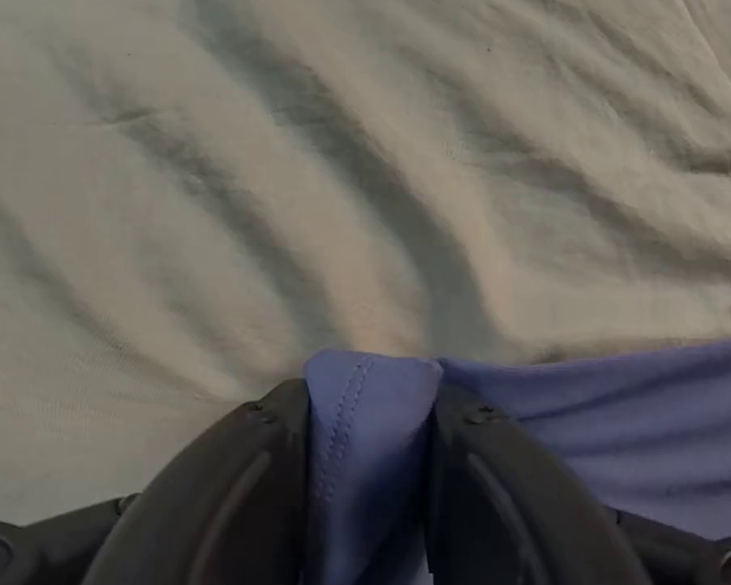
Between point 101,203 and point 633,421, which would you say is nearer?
point 633,421

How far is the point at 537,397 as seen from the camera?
0.104 meters

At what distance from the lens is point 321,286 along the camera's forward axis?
11.2 centimetres

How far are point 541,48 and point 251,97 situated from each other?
0.095m

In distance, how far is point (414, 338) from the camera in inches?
4.45

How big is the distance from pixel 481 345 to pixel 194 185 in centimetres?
8.8

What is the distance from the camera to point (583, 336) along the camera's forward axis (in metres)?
0.107

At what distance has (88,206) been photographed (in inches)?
4.84

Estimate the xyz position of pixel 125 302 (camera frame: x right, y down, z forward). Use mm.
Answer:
(-64, 5, 114)

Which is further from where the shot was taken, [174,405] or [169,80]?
[169,80]

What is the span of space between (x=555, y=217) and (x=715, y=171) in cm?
6.0

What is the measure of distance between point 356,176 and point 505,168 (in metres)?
0.041

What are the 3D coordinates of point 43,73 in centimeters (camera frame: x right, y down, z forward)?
(-13.2, -8.1, 14.1)

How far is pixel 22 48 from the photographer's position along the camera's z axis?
0.148 metres

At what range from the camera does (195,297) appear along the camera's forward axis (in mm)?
113

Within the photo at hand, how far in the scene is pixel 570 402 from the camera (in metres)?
0.104

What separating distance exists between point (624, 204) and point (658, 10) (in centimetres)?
9.5

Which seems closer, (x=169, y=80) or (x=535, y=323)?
(x=535, y=323)

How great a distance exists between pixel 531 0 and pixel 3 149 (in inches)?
8.07

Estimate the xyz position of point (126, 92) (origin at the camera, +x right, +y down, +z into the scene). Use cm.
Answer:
(-8.3, -6.5, 13.3)

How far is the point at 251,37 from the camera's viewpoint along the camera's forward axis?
0.442 feet
